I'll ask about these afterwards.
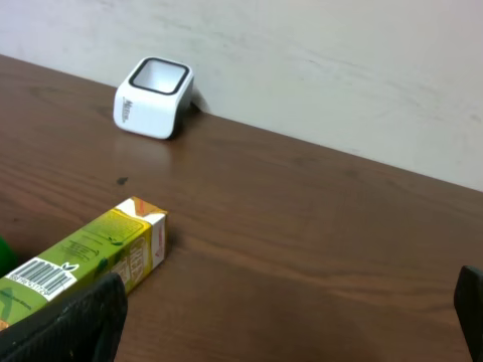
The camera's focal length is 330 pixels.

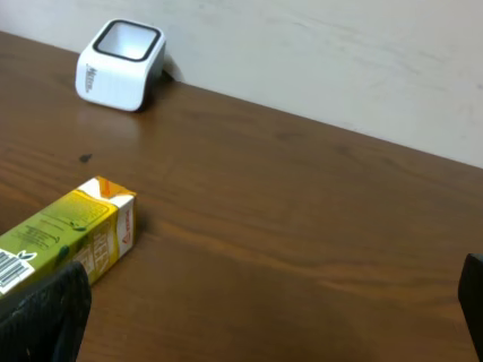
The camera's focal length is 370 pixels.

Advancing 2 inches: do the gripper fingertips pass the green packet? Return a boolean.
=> false
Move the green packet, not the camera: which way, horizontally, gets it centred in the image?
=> right
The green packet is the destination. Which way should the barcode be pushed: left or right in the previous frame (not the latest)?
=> right
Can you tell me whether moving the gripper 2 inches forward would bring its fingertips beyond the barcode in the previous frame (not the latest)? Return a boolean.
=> false
